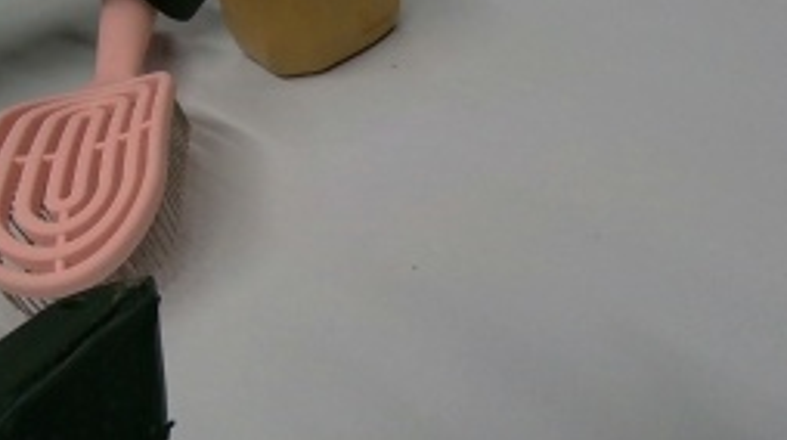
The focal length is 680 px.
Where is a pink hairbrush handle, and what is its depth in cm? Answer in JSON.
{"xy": [125, 10], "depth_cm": 32.3}
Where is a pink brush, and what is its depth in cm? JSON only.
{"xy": [69, 181], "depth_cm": 23.2}
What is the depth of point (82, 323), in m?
0.076
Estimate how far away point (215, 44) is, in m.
0.351
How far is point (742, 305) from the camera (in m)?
0.191
